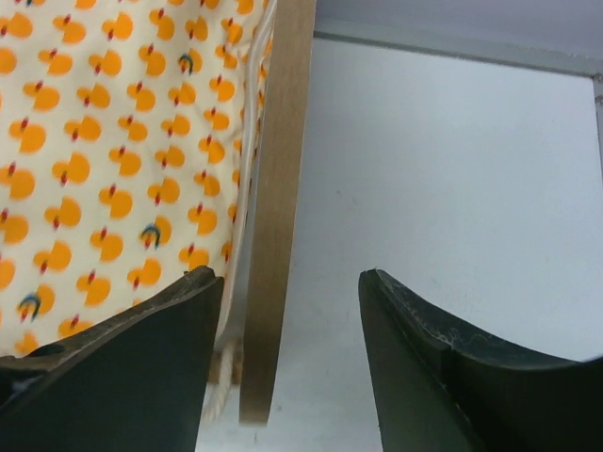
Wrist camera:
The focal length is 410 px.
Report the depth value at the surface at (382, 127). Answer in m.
0.413 m or so.

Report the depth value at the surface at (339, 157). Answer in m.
0.400 m or so.

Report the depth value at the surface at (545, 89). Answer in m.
0.446 m or so.

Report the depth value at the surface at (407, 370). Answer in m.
0.090 m or so.

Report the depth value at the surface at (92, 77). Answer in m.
0.217 m or so.

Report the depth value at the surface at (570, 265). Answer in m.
0.398 m or so.

